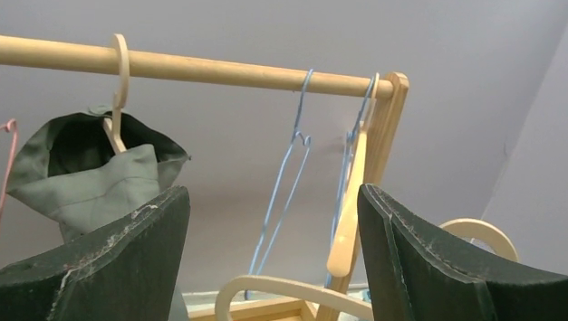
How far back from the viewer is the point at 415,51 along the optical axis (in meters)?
0.780

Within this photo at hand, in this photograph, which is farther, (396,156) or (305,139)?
(396,156)

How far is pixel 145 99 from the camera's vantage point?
0.674m

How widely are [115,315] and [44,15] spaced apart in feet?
2.088

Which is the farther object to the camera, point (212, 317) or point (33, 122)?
point (212, 317)

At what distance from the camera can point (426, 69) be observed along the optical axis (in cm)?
80.8

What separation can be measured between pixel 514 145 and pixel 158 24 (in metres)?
0.893

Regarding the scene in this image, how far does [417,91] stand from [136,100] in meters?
0.562

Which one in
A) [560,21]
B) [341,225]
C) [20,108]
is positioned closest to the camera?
[341,225]

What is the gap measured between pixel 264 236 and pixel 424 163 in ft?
1.361

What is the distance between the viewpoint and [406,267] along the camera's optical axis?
0.293ft

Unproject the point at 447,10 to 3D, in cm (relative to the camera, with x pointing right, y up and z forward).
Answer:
(32.8, 30.0, 75.9)

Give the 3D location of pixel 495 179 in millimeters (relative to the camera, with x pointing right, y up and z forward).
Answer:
(566, -51, 1029)

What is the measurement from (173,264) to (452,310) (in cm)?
9.1

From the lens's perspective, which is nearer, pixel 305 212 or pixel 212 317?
pixel 212 317

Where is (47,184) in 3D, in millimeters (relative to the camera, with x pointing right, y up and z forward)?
(-245, -24, 412)

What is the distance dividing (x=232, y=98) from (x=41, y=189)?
1.226 ft

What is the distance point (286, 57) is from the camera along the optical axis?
71.0 cm

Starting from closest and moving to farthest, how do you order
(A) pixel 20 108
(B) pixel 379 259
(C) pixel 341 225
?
(B) pixel 379 259 → (C) pixel 341 225 → (A) pixel 20 108

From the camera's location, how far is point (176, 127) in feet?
2.335

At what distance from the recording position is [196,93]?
69.3 centimetres

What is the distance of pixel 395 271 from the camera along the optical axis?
0.322 feet

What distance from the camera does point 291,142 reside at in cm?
78.6
